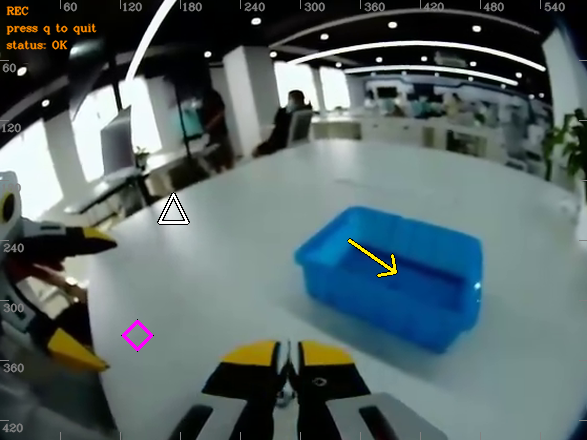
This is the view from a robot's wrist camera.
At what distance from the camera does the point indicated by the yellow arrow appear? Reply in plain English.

It's about 23.2 centimetres away.

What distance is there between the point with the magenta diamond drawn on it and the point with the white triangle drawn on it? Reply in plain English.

About 42.1 centimetres apart.

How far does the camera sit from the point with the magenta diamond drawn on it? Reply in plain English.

Estimated at 18.6 centimetres.

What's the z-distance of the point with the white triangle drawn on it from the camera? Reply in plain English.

Close to 54.4 centimetres.

